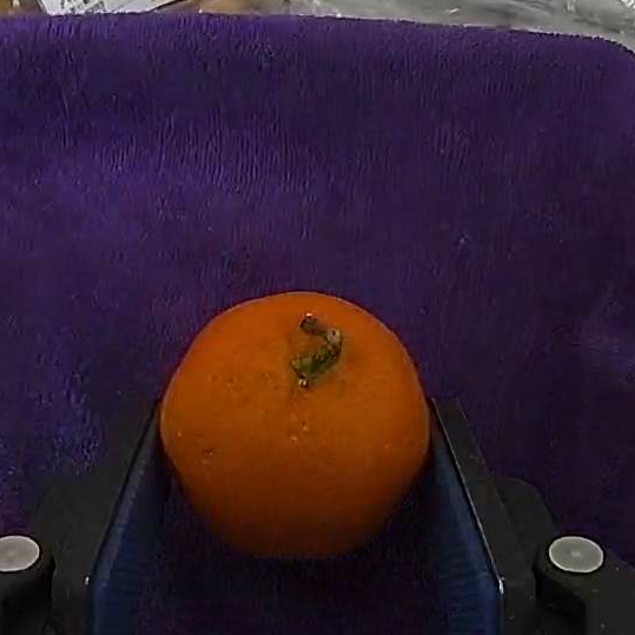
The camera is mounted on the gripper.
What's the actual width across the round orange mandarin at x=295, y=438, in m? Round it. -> 0.04 m
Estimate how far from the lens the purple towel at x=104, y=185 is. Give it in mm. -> 172 mm
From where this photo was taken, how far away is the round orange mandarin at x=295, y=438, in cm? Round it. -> 10 cm
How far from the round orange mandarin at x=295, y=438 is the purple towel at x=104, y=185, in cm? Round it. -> 10 cm
